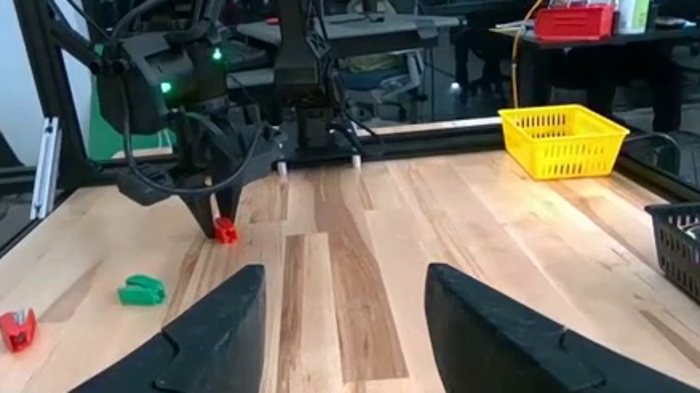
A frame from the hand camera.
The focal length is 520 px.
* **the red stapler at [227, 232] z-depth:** 546 mm
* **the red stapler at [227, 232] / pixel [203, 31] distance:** 212 mm
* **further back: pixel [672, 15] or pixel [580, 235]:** pixel [672, 15]
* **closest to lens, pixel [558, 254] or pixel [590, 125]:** pixel [558, 254]
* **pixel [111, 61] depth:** 389 mm
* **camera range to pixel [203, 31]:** 431 mm
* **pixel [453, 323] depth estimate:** 93 mm
